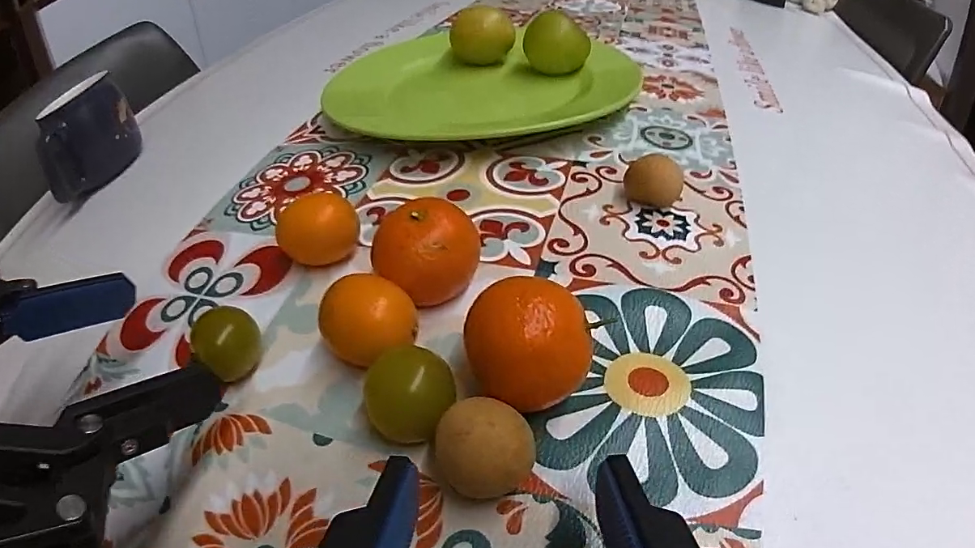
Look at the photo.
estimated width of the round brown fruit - 2.9 centimeters
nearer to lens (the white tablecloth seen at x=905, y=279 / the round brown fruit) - The round brown fruit
